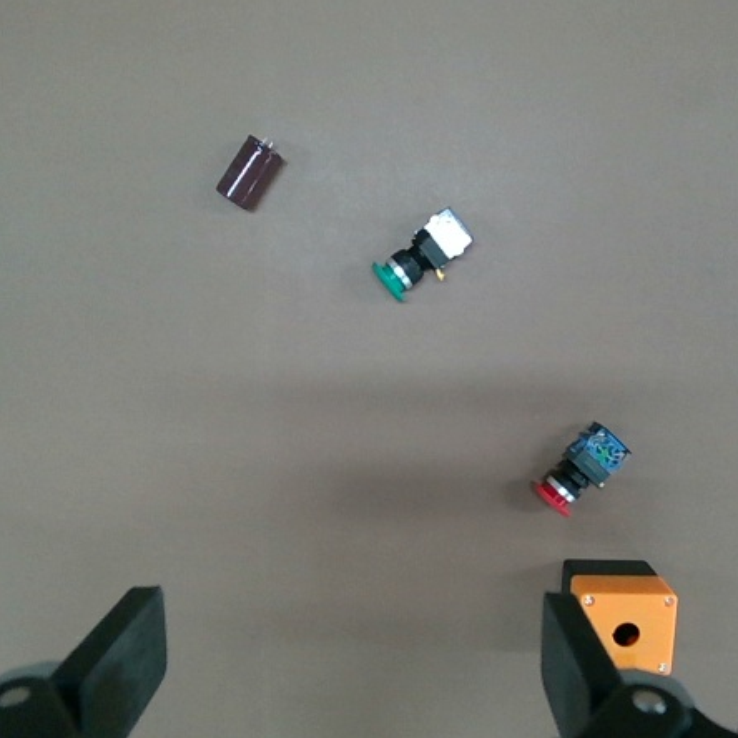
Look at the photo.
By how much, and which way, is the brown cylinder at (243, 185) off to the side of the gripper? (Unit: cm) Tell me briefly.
Estimate: 10.9 centimeters left.
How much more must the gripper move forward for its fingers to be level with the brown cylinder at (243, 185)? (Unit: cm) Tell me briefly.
Approximately 35.9 centimeters.
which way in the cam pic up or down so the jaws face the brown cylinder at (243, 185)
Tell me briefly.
Direction: up.
